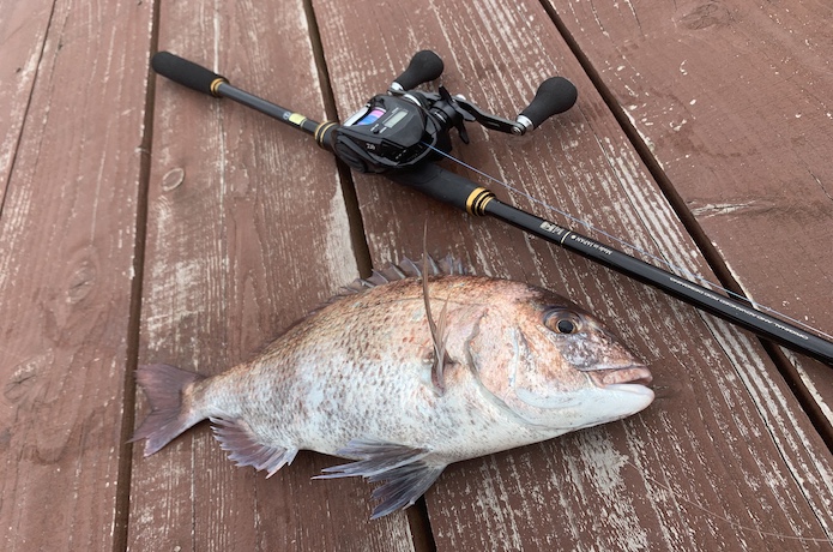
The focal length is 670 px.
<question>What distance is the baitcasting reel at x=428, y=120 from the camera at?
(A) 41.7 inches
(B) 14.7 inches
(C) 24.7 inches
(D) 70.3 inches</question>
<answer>B</answer>
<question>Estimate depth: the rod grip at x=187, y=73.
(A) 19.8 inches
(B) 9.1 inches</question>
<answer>A</answer>
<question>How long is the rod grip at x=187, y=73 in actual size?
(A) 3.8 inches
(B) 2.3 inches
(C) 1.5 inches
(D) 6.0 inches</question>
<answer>B</answer>
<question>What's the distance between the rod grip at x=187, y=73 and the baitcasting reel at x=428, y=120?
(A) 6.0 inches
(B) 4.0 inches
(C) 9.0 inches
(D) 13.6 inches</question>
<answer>C</answer>
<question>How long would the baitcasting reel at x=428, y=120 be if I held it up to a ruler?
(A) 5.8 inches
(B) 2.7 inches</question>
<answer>A</answer>
